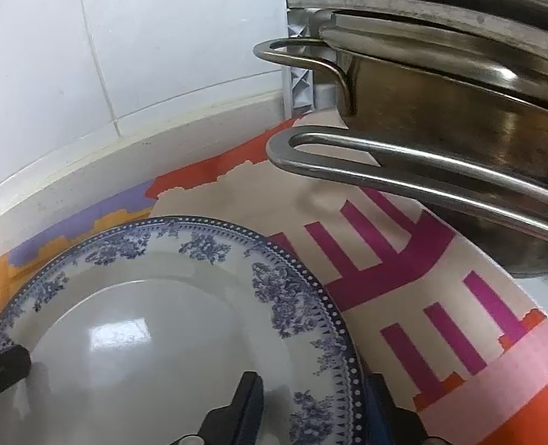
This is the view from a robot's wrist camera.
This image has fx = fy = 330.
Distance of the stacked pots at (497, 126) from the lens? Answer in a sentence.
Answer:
Relative to the camera, the stacked pots at (497, 126) sits at a depth of 10.7 centimeters.
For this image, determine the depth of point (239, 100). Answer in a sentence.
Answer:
The estimated depth of point (239, 100) from the camera is 25.0 centimeters.
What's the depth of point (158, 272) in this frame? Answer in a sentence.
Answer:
The depth of point (158, 272) is 16.9 centimeters.
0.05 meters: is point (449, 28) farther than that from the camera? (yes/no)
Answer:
Yes
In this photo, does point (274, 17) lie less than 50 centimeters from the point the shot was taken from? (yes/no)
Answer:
Yes
